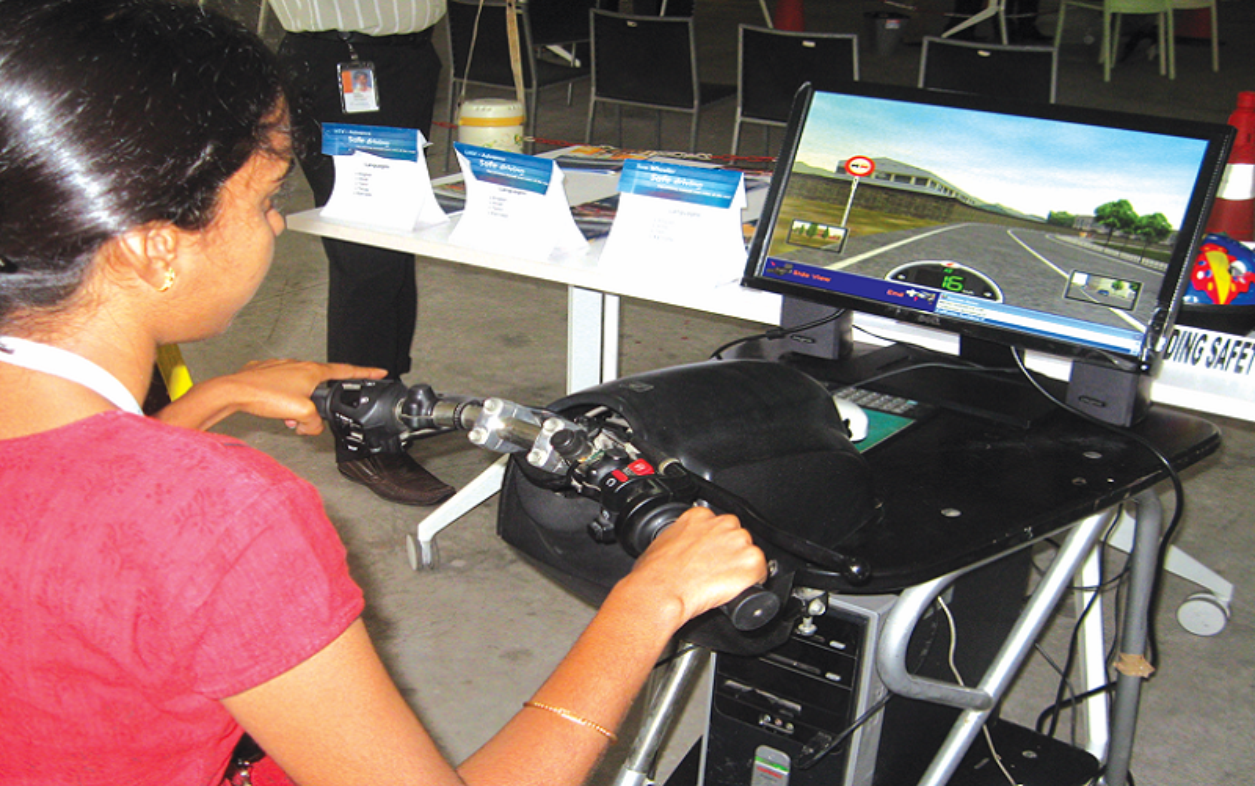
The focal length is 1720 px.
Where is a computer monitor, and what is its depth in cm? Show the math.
Position in the image: (993, 229)
Opposite edges: (767, 196), (1191, 253)
Span in the image = √((1191 - 767)² + (253 - 196)²) = 428 px
Actual span ≈ 46.6 cm
Depth = focal length × actual span / span in the image = 1720 × 46.6 / 428 = 187.3 cm
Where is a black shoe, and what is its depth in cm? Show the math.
Position in the image: (397, 479)
Opposite edges: (339, 463), (452, 494)
Span in the image = √((452 - 339)² + (494 - 463)²) = 117 px
Actual span ≈ 21.2 cm
Depth = focal length × actual span / span in the image = 1720 × 21.2 / 117 = 311.7 cm
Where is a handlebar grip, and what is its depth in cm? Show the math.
Position in the image: (734, 609)
Opposite edges: (636, 510), (769, 622)
Span in the image = √((769 - 636)² + (622 - 510)²) = 174 px
Actual span ≈ 14.3 cm
Depth = focal length × actual span / span in the image = 1720 × 14.3 / 174 = 141.4 cm
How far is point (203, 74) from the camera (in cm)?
136.5
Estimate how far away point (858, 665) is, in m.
1.869
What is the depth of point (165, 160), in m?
1.342
